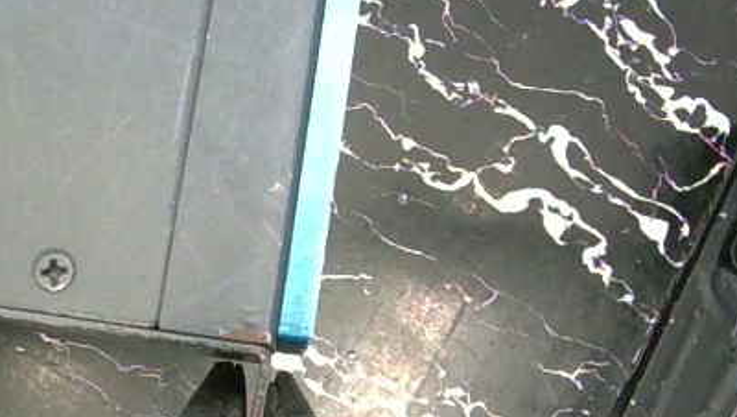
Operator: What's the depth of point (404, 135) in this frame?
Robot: About 464 mm.
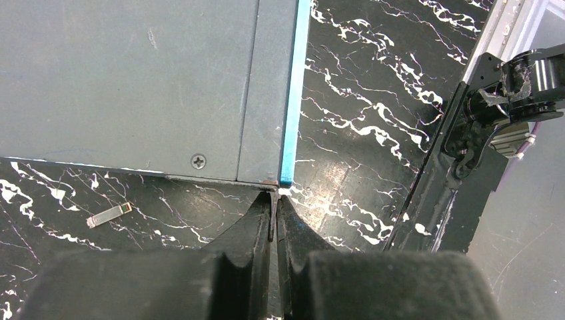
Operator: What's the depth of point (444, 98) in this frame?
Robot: About 481 mm.
